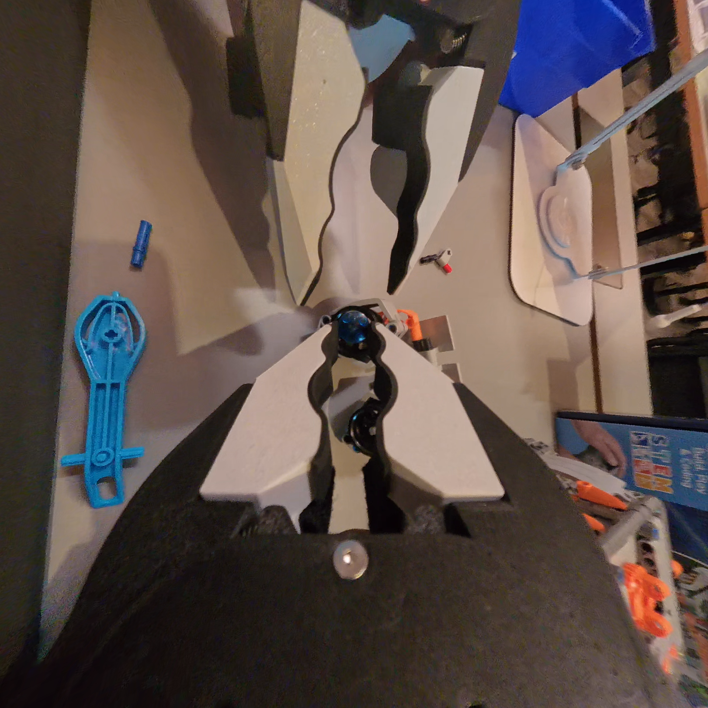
Order the spot at (334, 246) and the spot at (439, 490) by distance to the camera: which is closest?
Answer: the spot at (439, 490)
How far off is the spot at (596, 510) from whoever took this picture, in inches?
Answer: approx. 6.8 inches
Is the spot at (136, 239) in front of the spot at (613, 184), as seen from the camera? Reply YES or NO.
Answer: YES
How far is the spot at (164, 385) from where the picture was taken, in inches?
Answer: approx. 6.1 inches
What's the camera depth reading for the spot at (402, 55), in inches?
Answer: approx. 5.1 inches
